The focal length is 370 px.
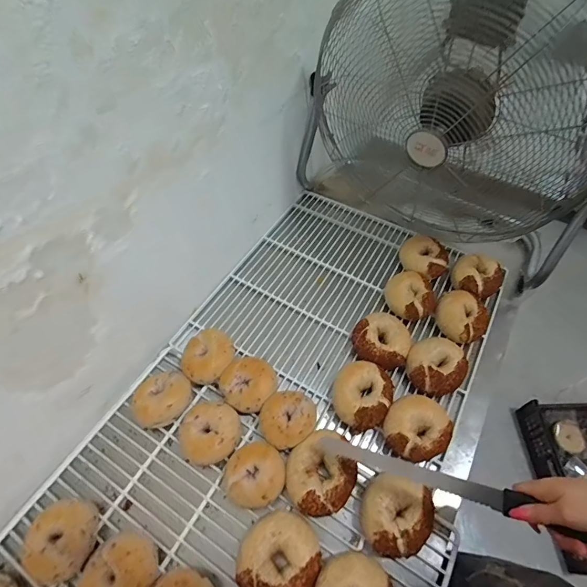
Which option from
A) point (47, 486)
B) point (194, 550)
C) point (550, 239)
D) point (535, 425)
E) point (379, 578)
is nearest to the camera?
point (379, 578)

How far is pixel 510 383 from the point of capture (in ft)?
4.53

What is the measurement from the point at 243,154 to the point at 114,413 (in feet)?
1.73

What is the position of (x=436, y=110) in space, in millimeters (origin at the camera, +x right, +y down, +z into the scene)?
(227, -290, 544)

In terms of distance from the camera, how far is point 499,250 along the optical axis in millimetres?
803

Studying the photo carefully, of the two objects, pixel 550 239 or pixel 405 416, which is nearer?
pixel 405 416

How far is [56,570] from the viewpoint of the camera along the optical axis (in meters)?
0.57

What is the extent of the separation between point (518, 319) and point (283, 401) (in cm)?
153.5

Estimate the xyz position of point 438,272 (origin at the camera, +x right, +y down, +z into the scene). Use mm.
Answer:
(317, -47, 779)

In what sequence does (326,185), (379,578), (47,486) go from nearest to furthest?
(379,578) → (47,486) → (326,185)

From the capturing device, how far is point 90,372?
2.094ft

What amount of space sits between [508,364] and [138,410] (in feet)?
4.33

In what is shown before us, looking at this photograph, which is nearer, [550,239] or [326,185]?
[550,239]

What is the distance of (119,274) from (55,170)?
0.619ft

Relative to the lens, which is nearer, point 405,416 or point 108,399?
point 405,416

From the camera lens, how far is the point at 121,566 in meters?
0.56

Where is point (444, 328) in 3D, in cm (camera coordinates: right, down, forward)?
(29.9, 6.7, 71.0)

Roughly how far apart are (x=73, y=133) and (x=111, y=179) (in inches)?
2.92

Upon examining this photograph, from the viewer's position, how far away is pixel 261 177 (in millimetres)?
783

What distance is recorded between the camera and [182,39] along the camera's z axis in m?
0.47

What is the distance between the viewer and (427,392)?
65.6 centimetres

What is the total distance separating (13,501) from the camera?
2.102ft

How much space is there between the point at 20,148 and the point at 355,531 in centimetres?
66.4
